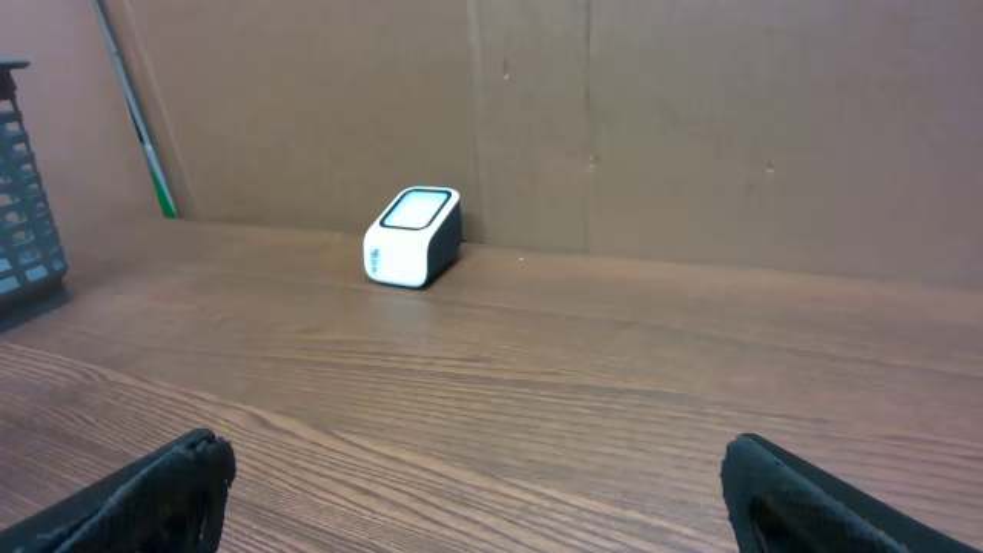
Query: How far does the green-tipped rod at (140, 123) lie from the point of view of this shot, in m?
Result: 0.957 meters or so.
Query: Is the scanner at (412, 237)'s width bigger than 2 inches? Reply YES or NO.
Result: YES
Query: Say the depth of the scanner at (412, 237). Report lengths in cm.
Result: Maybe 57.5 centimeters.
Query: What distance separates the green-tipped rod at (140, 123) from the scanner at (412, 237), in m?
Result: It comes to 0.743 meters.
